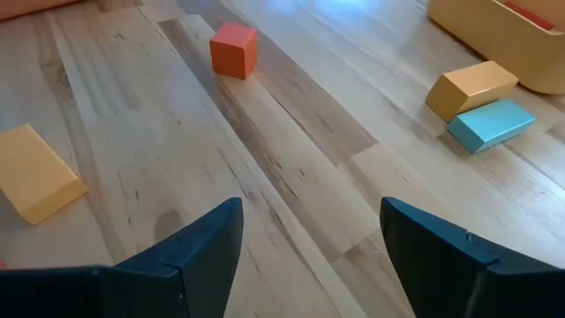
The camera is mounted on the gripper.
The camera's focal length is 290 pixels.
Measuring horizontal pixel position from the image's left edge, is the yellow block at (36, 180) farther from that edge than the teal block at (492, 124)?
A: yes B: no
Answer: B
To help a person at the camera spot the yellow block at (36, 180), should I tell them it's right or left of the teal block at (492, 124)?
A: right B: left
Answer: B
